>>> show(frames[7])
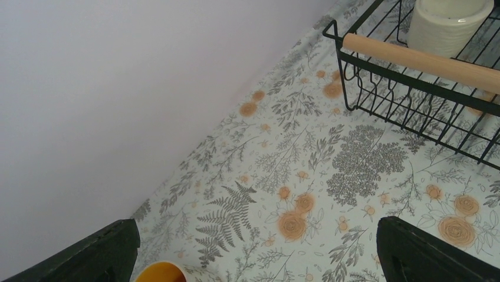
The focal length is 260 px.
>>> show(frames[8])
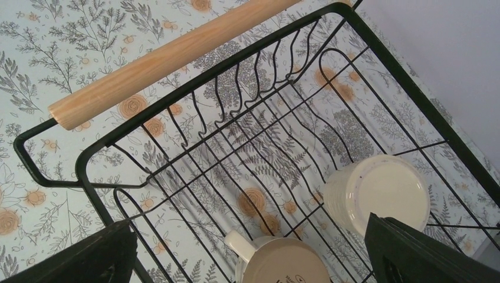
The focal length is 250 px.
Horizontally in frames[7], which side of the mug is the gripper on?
Right.
